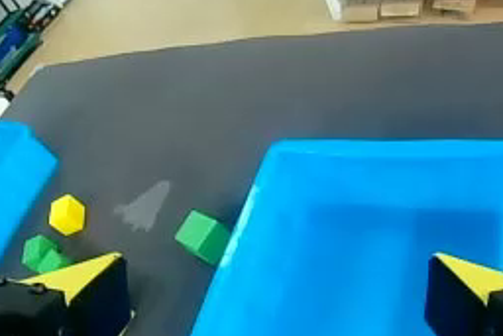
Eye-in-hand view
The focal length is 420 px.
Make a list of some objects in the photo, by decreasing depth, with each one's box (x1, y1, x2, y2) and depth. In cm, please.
1. yellow block: [49, 195, 86, 236]; 40.6 cm
2. green block: [175, 210, 230, 265]; 31.8 cm

